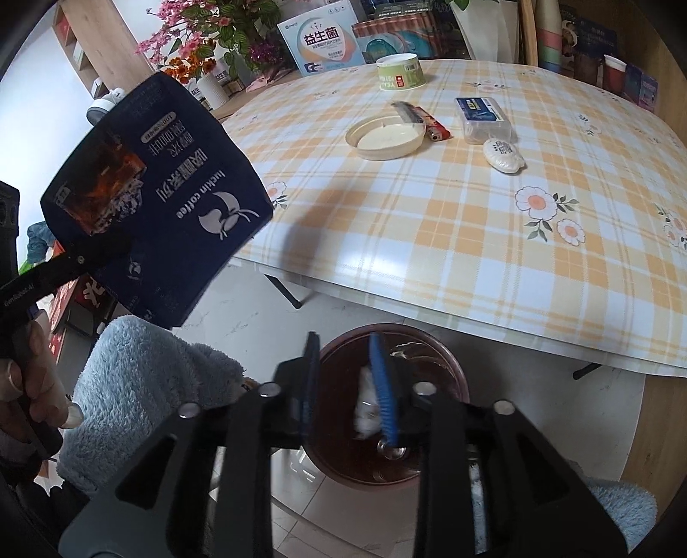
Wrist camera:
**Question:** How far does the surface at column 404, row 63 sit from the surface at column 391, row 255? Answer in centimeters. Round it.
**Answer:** Approx. 35 centimeters

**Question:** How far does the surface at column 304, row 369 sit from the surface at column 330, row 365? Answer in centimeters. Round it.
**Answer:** Approx. 36 centimeters

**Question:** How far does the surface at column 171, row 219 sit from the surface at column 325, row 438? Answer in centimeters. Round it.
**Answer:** Approx. 40 centimeters

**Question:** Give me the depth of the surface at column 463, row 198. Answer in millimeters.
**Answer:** Approx. 196 millimeters

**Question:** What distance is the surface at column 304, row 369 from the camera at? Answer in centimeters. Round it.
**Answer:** Approx. 9 centimeters

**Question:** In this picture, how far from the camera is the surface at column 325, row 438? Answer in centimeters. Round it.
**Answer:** Approx. 39 centimeters

